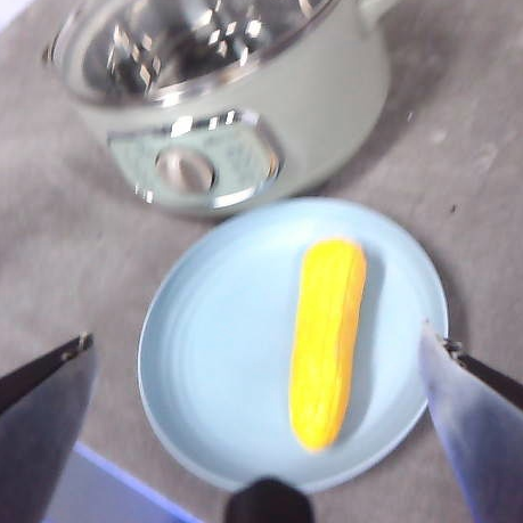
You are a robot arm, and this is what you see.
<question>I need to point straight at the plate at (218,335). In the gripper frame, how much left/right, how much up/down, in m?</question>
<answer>0.029 metres left, 0.115 metres down</answer>
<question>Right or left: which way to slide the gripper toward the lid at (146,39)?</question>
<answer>Left</answer>
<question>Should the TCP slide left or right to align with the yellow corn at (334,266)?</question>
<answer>Right</answer>
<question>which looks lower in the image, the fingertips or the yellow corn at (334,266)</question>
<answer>The fingertips</answer>
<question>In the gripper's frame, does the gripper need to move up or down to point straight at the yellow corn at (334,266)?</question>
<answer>Down</answer>
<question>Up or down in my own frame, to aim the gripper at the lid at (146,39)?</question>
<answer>Up</answer>
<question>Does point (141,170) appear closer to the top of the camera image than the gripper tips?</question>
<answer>Yes</answer>
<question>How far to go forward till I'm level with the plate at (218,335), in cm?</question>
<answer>Approx. 19.7 centimetres</answer>
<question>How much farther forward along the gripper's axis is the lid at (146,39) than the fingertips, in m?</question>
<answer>Approx. 0.378 metres</answer>
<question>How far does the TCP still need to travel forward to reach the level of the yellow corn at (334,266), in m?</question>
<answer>Approx. 0.177 metres</answer>
